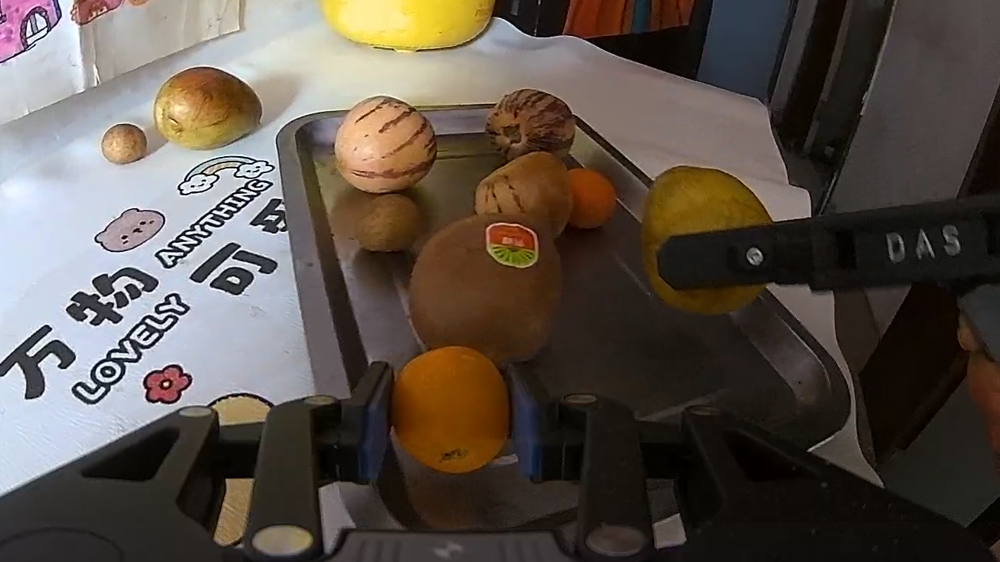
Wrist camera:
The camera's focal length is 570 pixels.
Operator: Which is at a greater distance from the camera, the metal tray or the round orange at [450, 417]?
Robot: the metal tray
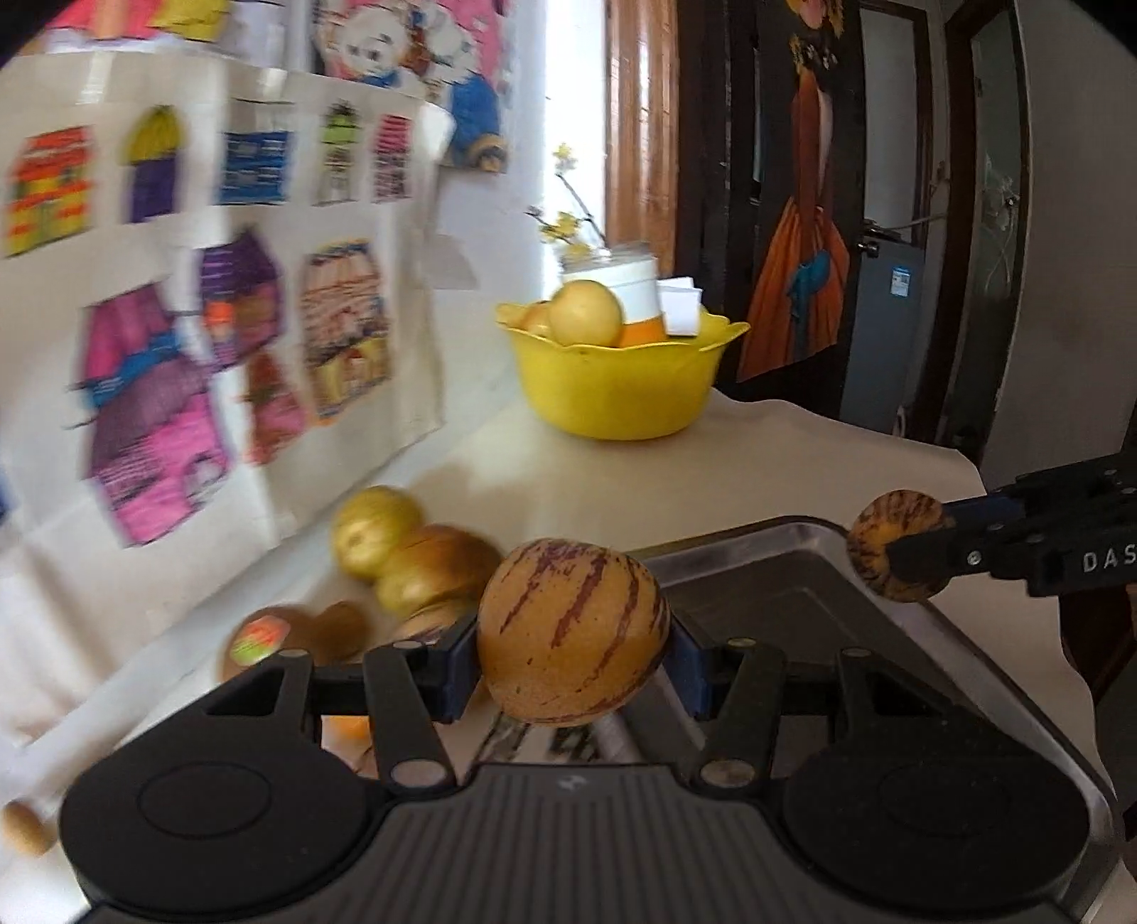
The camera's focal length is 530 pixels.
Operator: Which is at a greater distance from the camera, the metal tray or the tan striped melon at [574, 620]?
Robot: the metal tray
